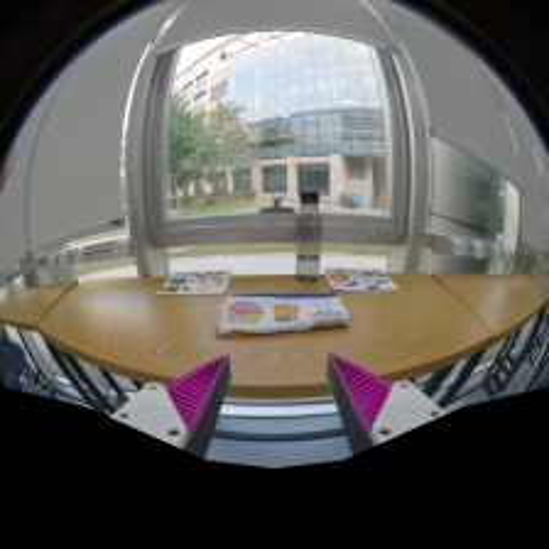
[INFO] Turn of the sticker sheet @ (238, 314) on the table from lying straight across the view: 4°
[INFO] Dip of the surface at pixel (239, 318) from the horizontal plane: 3°
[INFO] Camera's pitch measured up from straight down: 65°
